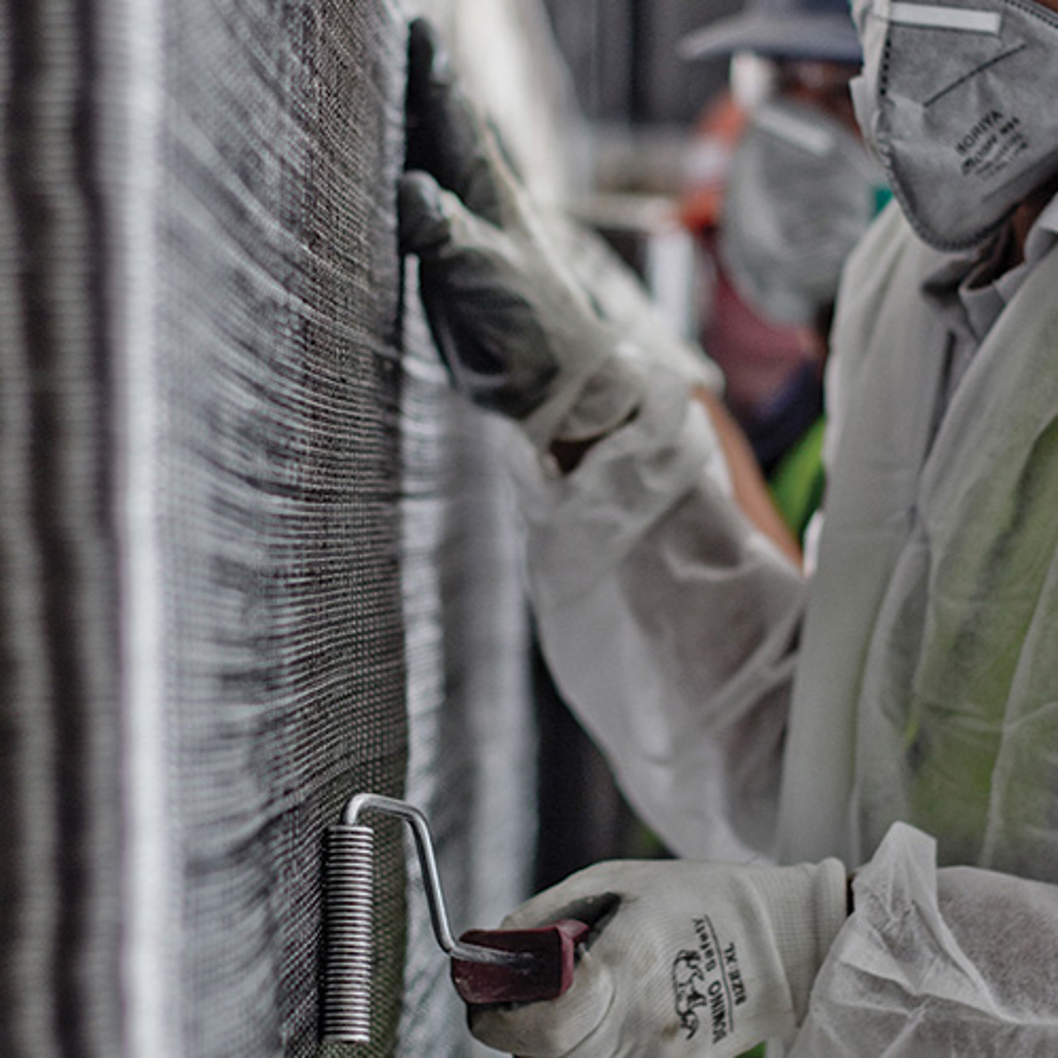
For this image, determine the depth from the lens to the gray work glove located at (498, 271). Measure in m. 0.772 m
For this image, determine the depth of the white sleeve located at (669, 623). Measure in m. 0.879 m
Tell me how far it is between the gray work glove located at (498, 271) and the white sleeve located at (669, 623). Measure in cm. 21.8 cm
